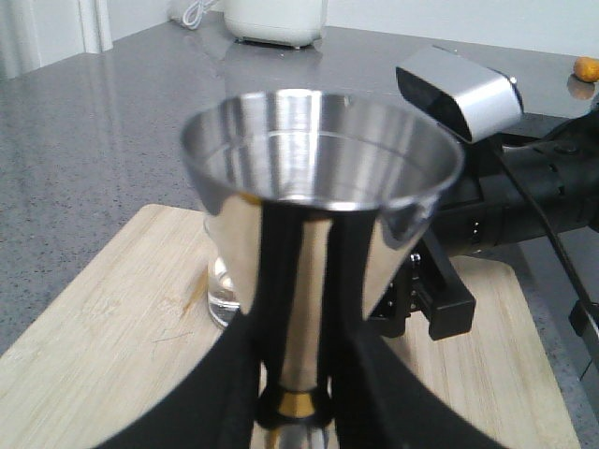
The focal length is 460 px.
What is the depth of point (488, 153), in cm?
25.4
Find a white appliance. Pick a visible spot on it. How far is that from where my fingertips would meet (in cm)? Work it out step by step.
Where the fingertips would meet: pixel (298, 336), depth ≈ 11.6 cm
White appliance: pixel (277, 18), depth ≈ 91.6 cm
Ahead = object depth − fingertip depth = 91.6 − 11.6 = 80.0 cm
Right of the fingertips ≈ -4.4 cm
Down from the fingertips ≈ -40.3 cm
Straight-line distance = √(ahead² + right² + down²) = √(80.0² + (-4.4)² + (-40.3)²) = 89.7 cm
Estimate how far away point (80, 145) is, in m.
0.48
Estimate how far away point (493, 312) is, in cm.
29.0
